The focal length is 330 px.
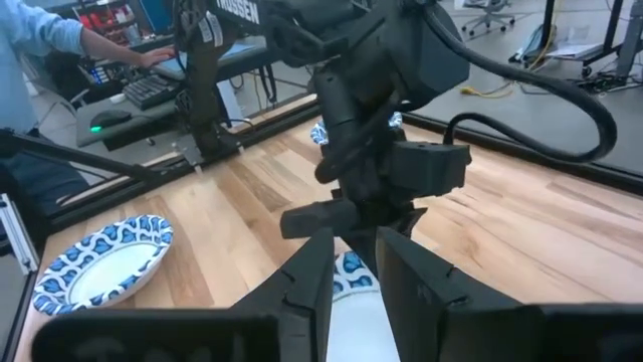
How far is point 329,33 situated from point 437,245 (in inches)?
10.88

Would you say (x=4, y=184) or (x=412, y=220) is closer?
(x=412, y=220)

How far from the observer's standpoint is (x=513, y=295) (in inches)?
12.74

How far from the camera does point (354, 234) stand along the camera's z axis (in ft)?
0.92

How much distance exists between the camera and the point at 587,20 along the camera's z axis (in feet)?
9.66

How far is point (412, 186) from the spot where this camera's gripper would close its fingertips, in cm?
15.5

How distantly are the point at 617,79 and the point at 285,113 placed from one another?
2.99 m

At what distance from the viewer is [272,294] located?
6.2 centimetres

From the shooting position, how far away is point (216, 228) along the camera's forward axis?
53.2 centimetres

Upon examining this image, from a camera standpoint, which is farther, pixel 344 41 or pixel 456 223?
pixel 456 223

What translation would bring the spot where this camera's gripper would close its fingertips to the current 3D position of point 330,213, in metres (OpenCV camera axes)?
(-0.005, 0.003, 0.115)

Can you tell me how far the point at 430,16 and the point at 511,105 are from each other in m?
2.84

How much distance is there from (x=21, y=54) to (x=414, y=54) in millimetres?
1528

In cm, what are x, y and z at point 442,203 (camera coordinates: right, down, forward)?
(17.1, 3.0, 46.2)

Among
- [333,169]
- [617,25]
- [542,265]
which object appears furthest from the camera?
[617,25]

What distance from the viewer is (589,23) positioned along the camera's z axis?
2931 mm

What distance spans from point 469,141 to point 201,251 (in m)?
0.49

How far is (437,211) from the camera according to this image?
45.0 cm

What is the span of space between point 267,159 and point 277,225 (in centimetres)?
23.7

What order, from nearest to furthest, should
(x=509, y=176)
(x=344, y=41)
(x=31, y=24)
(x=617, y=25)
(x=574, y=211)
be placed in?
(x=344, y=41), (x=574, y=211), (x=509, y=176), (x=31, y=24), (x=617, y=25)

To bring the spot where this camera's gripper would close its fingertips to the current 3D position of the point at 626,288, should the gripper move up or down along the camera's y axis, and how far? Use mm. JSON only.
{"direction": "down", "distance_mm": 81}

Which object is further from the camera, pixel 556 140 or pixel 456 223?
pixel 556 140

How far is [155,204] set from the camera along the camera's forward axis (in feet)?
2.11

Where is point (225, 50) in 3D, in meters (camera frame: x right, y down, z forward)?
(-0.149, -0.203, 0.500)

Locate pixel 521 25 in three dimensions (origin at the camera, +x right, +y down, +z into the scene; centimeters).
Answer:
(256.2, -201.2, 413.2)

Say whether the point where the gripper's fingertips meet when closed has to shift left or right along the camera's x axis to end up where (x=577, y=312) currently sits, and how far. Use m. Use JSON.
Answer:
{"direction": "right", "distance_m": 0.018}

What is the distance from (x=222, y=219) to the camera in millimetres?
548
